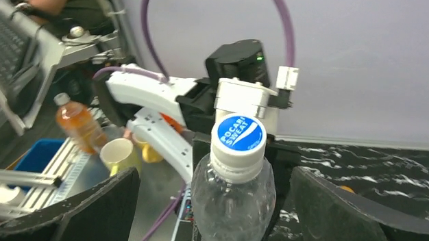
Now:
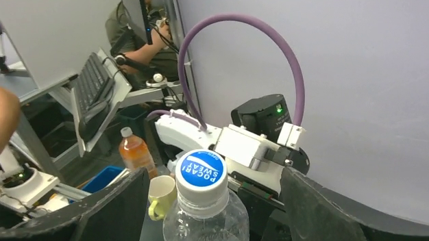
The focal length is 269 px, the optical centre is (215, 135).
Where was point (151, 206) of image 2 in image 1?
[112, 172]
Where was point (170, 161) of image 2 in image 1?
[129, 122]
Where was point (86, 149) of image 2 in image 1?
[25, 126]
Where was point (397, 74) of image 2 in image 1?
[334, 9]
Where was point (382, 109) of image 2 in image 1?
[322, 45]
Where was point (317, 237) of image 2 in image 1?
on the gripper
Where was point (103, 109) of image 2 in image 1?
[35, 76]
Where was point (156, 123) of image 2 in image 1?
[108, 82]
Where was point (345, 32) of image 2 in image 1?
out of view
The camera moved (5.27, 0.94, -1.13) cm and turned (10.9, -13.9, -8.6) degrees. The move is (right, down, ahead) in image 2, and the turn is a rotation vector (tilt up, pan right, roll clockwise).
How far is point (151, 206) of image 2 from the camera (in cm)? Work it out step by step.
Same point in image 1: (112, 172)
Lens distortion: small
With the camera's turn undone = (112, 172) rotated by (-10.9, 13.9, 8.6) degrees = (171, 211)
Shift in x = 171 - 151 = 20 px
Pixels from centre = 171 - 215 = -44 px
Depth = (focal length · move right - pixels from centre · move ahead) / shift = (269 · 5.27 - (-44) · (-1.13)) / 20 = (1417.63 - 49.72) / 20 = 1367.91 / 20 = 68.4 cm
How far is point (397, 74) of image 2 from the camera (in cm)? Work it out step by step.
Same point in image 1: (334, 9)
Lens distortion: small
With the camera's turn undone = (334, 9) rotated by (-10.9, 13.9, 8.6) degrees = (428, 78)
Shift in x = 428 - 397 = 31 px
Pixels from centre = 428 - 215 = 213 px
Depth = (focal length · move right - pixels from centre · move ahead) / shift = (269 · 5.27 - 213 · (-1.13)) / 31 = (1417.63 - (-240.69)) / 31 = 1658.32 / 31 = 53.5 cm
